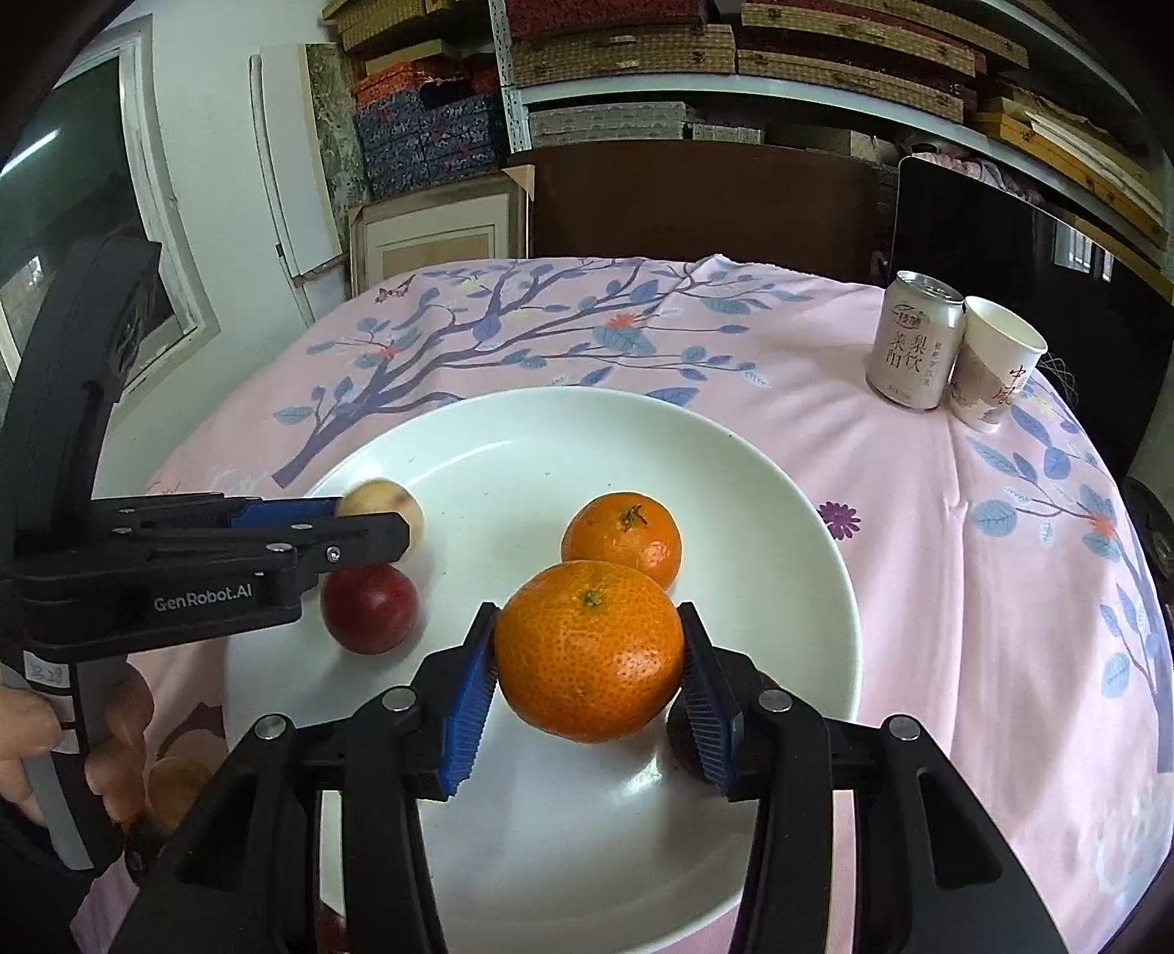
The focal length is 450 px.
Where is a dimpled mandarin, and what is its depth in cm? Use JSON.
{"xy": [588, 643], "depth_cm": 9.2}
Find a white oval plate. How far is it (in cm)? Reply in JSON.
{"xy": [564, 846], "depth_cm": 11.8}
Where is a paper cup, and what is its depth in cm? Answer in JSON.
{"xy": [972, 398], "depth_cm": 23.4}
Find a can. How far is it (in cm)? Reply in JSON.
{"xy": [919, 329], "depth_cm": 22.6}
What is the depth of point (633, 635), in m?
0.09
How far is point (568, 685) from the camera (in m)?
0.09
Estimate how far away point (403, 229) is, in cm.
106.7
